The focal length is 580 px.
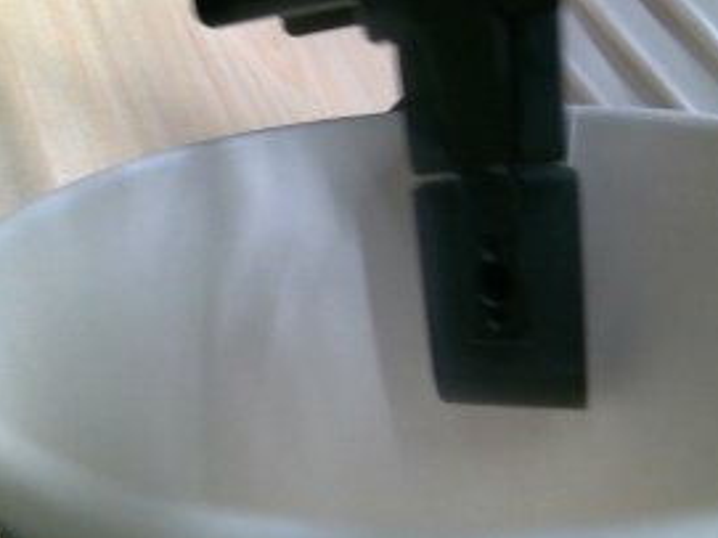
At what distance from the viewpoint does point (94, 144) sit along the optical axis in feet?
0.596

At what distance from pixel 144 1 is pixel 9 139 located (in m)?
0.116

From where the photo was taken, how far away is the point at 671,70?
14.8 cm

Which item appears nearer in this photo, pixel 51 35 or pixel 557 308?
pixel 557 308

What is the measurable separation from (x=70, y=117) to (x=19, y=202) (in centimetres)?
4.2

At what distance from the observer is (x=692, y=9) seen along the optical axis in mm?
144

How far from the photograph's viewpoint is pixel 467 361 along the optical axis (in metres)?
0.074

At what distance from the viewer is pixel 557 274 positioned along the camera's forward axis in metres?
0.067

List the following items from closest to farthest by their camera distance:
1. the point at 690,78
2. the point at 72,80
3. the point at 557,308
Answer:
the point at 557,308 → the point at 690,78 → the point at 72,80

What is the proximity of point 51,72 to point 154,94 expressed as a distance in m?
0.039

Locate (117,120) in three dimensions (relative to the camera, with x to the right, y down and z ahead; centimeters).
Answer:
(-8.3, -5.1, 19.4)

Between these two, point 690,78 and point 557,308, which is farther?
point 690,78

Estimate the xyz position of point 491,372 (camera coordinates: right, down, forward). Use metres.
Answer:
(0.017, 0.013, 0.074)

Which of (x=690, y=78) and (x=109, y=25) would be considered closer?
(x=690, y=78)

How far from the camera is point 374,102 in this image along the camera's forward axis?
0.356m

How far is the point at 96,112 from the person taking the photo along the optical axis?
19.0cm

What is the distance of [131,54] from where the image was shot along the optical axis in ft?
0.718

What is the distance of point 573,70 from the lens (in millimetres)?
160

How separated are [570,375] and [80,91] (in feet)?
0.604

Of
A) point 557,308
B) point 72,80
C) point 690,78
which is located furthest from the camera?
point 72,80

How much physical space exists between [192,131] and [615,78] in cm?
14.8

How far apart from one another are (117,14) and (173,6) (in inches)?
1.51

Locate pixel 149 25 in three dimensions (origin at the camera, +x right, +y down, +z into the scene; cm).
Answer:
(-8.9, -10.4, 23.8)
